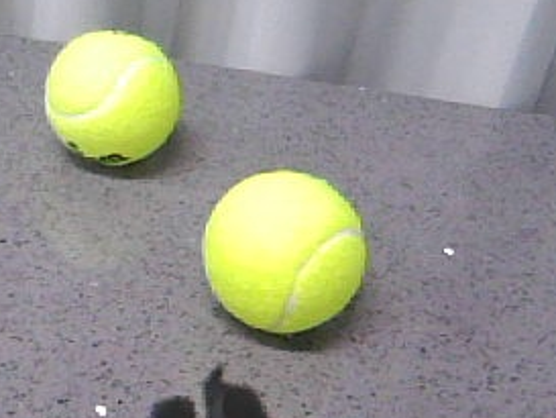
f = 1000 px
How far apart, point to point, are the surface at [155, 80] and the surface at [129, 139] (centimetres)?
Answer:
About 3.1 centimetres.
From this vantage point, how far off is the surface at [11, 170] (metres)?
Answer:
It's about 0.486 metres away.
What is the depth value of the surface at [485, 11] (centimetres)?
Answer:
Somewhere near 62.8 centimetres.
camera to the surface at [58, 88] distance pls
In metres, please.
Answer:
Looks like 0.479 metres.
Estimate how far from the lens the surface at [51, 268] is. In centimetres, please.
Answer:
It's roughly 42.9 centimetres from the lens.
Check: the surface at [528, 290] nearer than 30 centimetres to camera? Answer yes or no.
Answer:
No
